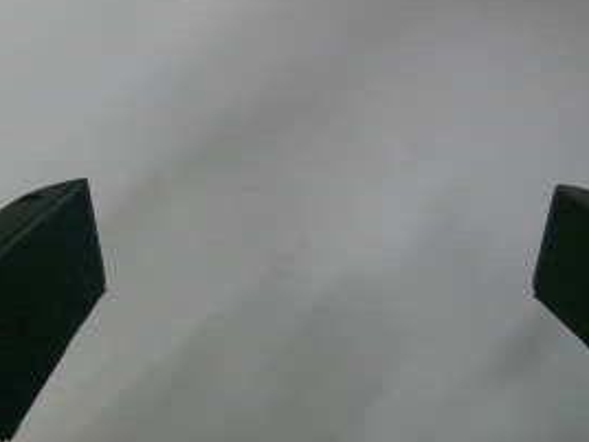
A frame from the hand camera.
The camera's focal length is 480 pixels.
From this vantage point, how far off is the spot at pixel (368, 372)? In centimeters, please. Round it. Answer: 13
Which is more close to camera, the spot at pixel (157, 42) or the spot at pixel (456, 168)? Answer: spot at pixel (456, 168)
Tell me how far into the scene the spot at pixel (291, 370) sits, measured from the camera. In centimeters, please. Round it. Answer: 13
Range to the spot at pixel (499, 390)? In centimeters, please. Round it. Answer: 12
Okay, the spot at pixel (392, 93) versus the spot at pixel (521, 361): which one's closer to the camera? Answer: spot at pixel (521, 361)
